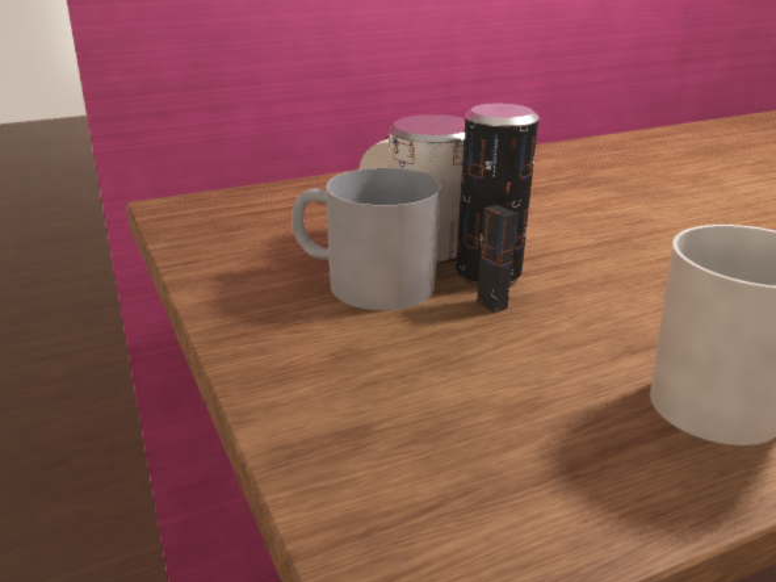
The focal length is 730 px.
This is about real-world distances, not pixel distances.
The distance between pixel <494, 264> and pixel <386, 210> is 9 cm.
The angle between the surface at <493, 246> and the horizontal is 90°.
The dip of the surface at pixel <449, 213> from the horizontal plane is 90°.
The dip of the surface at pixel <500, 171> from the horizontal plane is 90°.
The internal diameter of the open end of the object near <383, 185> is 8 cm.
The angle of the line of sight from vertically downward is 63°.
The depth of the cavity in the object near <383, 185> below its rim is 8 cm.
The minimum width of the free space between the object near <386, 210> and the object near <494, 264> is 3 cm.
